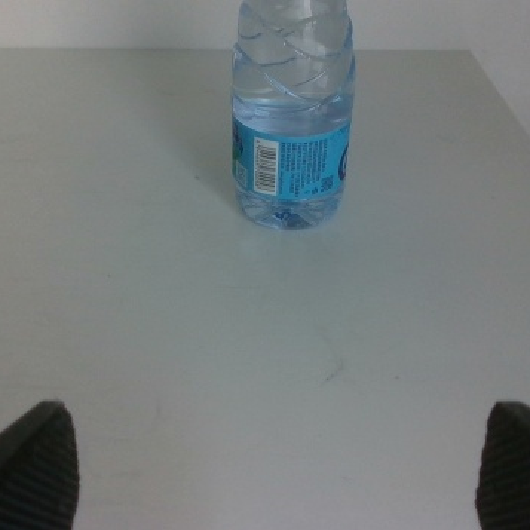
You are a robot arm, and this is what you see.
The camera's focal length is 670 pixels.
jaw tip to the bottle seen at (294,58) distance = 24.1 cm
